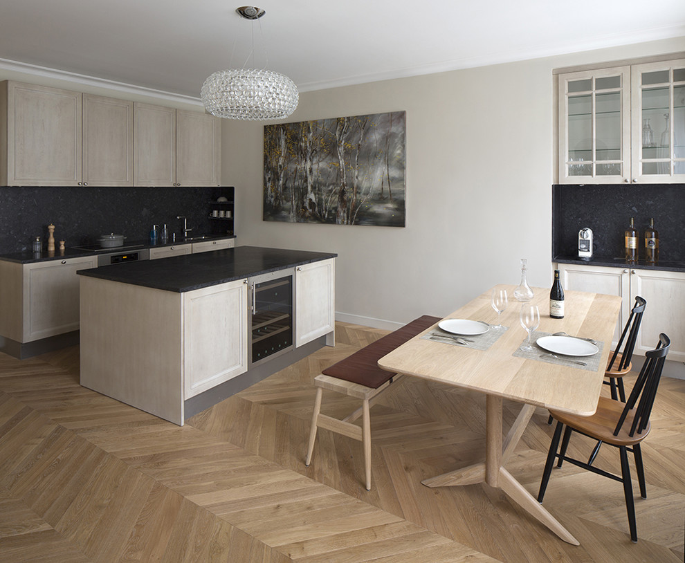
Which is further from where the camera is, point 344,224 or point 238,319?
point 344,224

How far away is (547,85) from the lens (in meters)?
4.15

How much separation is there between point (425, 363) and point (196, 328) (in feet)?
5.48

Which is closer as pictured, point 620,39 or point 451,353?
point 451,353

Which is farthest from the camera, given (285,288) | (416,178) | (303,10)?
(416,178)

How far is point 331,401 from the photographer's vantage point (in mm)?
3469

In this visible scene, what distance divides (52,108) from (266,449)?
12.3 feet

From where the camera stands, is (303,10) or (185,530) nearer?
(185,530)

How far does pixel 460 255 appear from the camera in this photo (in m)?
4.74

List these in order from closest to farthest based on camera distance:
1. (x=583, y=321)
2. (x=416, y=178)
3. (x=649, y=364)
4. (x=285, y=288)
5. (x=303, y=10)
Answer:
(x=649, y=364)
(x=583, y=321)
(x=303, y=10)
(x=285, y=288)
(x=416, y=178)

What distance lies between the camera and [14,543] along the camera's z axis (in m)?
2.05

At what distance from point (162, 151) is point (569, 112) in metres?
4.18

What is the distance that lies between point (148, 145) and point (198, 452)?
3825 mm

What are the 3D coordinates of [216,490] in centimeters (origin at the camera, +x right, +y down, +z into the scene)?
(-63, 104, 244)

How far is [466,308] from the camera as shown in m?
2.96

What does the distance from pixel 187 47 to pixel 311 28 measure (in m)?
1.12

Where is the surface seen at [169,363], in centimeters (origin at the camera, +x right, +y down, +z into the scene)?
(-108, 51, 308)

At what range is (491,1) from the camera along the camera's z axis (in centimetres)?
315

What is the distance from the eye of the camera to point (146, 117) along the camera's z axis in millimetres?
5344

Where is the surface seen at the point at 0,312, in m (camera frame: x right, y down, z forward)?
(-3.05, 0.28, 4.38)

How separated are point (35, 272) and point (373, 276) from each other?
3.18 metres

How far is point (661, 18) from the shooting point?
11.4 feet

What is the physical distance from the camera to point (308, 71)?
4.83 m
